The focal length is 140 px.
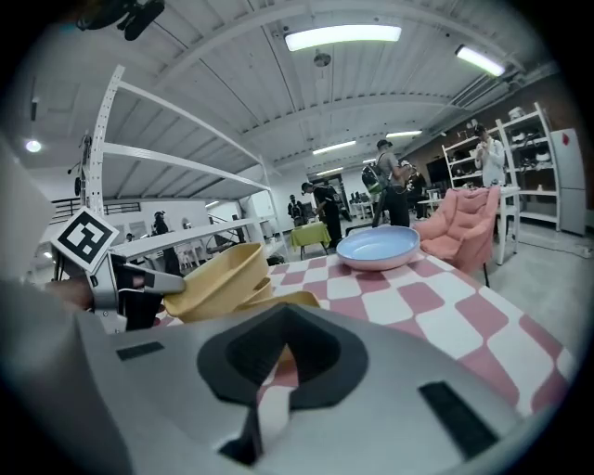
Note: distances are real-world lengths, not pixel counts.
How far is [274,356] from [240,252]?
8.57 inches

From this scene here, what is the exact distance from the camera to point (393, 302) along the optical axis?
7.88 inches

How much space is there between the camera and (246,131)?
241.7cm

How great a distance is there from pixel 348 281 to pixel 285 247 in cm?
183.1

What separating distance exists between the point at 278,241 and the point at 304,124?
2.685 metres

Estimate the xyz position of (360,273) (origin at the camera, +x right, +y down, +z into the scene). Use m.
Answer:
(0.184, 0.094, 0.335)

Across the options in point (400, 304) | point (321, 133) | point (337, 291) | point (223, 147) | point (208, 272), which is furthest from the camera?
point (321, 133)

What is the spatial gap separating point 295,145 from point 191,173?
11.560 feet

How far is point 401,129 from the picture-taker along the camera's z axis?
2946 mm

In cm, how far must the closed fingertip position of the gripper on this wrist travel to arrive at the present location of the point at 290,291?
26.2

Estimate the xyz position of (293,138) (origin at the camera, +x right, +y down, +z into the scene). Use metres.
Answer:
(0.105, -2.519, 3.148)

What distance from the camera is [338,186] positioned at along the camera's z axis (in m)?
4.612

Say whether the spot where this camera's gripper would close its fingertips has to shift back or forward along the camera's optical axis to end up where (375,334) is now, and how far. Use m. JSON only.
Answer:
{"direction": "back", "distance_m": 0.051}

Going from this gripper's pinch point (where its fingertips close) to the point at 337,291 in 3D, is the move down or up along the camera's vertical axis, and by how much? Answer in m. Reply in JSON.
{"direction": "down", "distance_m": 0.069}

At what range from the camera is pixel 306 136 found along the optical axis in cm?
316.5

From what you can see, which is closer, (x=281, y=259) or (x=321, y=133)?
(x=281, y=259)

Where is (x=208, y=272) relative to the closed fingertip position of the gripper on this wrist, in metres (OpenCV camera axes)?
(-0.146, 0.013, 0.133)

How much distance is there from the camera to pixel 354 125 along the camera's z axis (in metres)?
2.881

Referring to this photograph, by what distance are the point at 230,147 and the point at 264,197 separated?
141.08 inches

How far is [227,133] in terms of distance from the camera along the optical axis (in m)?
2.077

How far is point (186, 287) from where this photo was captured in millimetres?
192

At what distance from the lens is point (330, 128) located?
2.937 m

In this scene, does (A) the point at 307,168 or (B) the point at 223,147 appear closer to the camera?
(B) the point at 223,147

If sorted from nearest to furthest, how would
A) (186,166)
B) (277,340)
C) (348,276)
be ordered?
(277,340), (348,276), (186,166)

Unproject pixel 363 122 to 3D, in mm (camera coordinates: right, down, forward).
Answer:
(1891, -2935, 2758)

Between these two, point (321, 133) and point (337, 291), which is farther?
point (321, 133)

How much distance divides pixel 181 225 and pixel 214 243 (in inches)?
44.42
